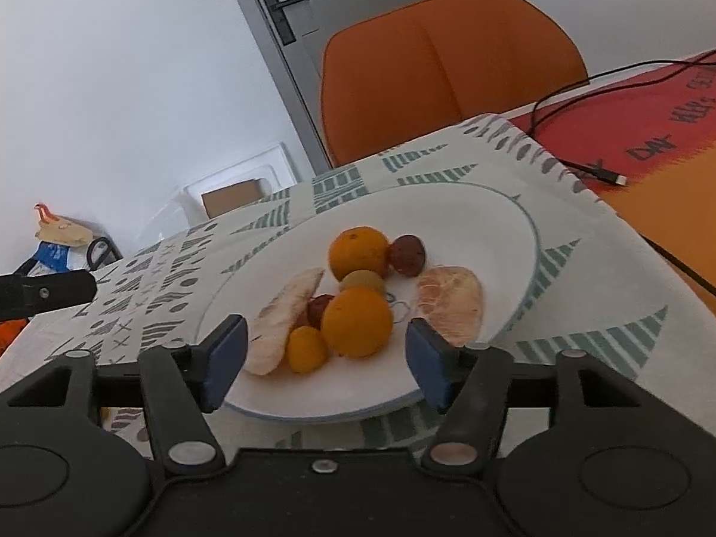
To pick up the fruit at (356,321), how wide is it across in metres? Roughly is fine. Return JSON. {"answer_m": 0.04}
